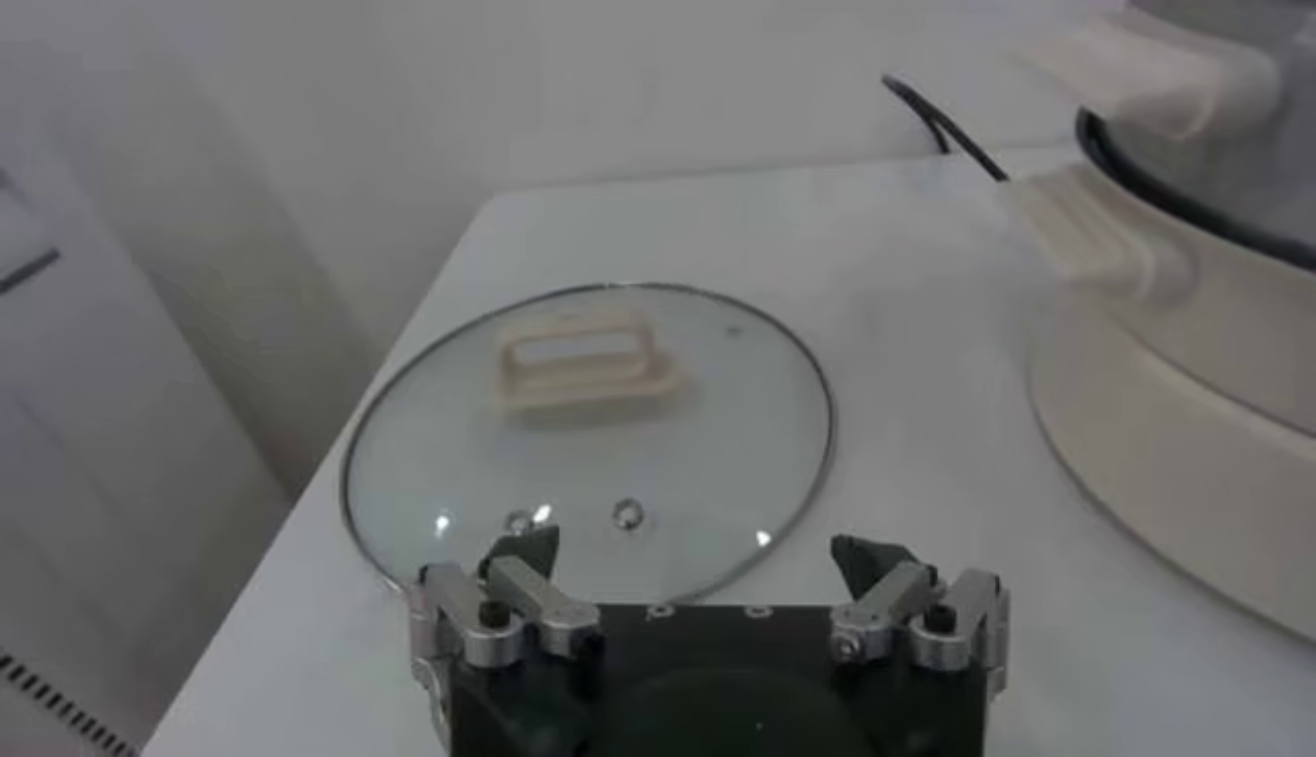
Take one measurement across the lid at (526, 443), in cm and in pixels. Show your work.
Actual size ~ 27.5 cm
Opposite edges: (350, 443), (833, 443)
Size in pixels = 833 - 350 = 483 px
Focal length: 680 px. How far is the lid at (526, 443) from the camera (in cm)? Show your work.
Distance = focal length * actual size / size in pixels = 680 * 27.5 / 483 = 38.7 cm
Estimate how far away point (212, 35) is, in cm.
58.6
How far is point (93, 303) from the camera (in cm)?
53.7
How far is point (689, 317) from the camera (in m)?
0.457
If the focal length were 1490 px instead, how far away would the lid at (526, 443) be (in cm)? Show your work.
Distance = focal length * actual size / size in pixels = 1490 * 27.5 / 483 = 84.8 cm
